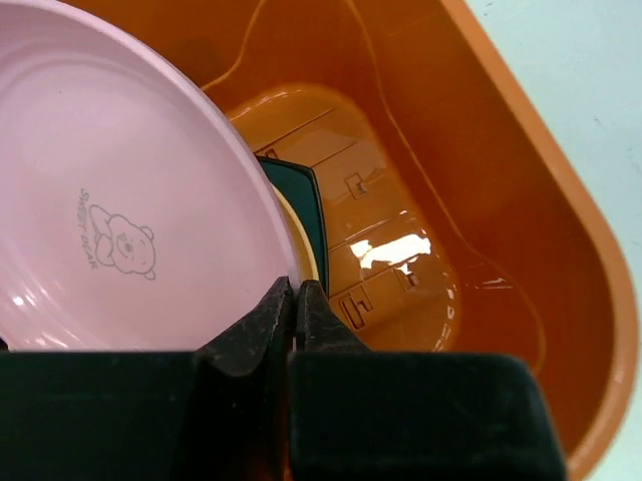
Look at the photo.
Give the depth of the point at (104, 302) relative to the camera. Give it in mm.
178 mm
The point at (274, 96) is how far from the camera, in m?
0.302 m
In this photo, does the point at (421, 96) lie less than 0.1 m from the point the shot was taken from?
no
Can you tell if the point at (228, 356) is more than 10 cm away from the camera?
no
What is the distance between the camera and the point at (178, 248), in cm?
15.8 cm
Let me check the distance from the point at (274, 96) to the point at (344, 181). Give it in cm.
8.6 cm
